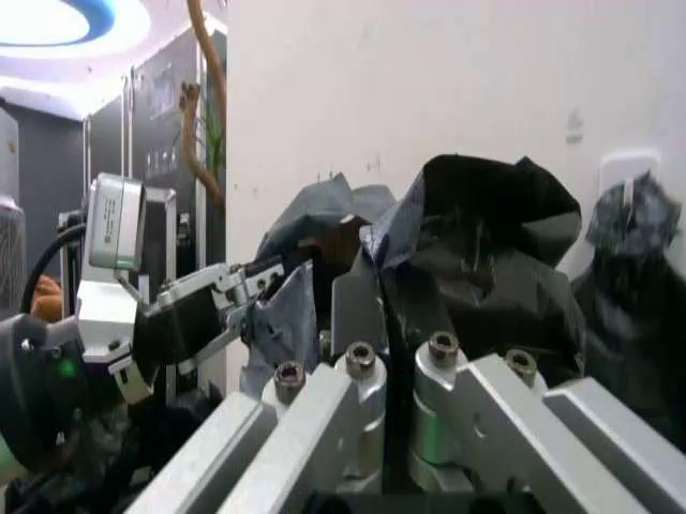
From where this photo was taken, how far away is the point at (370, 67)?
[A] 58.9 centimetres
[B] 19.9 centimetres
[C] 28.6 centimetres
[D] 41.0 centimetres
A
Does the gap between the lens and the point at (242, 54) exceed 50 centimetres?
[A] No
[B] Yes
B
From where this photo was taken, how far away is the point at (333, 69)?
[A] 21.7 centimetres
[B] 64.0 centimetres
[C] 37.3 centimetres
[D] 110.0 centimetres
B
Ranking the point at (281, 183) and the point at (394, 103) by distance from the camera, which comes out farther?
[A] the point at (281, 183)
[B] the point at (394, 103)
A
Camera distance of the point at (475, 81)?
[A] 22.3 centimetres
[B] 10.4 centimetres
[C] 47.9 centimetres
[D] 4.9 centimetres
C
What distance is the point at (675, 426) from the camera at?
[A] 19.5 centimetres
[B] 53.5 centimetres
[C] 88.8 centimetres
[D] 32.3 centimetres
D
